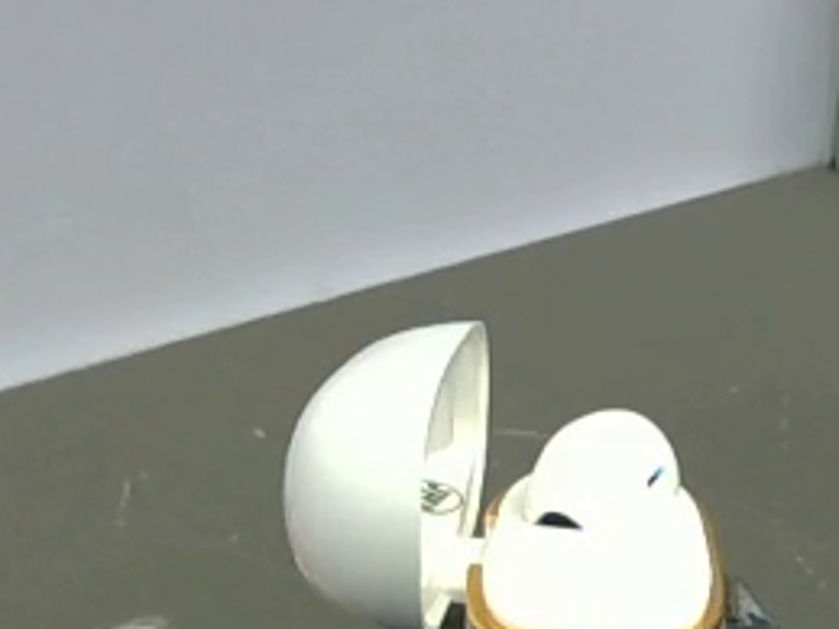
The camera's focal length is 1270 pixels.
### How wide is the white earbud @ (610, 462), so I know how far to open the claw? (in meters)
Roughly 0.016 m

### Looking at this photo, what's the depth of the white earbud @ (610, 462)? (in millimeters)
Roughly 120 mm

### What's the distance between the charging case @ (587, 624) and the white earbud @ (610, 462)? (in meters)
Roughly 0.017 m

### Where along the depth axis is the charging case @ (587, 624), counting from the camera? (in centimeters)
Roughly 11.0 cm

